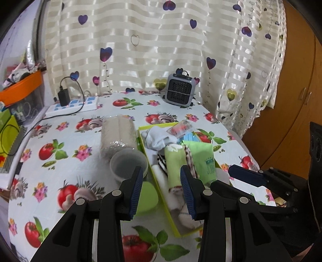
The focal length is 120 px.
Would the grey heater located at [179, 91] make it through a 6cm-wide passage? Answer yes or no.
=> no
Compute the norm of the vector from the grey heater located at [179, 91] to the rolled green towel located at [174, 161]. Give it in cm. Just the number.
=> 34.5
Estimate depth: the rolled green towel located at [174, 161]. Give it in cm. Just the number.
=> 23.0
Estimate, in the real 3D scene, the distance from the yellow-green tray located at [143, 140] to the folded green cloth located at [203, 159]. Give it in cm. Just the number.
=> 15.1
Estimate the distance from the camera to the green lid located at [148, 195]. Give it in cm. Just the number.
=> 17.4
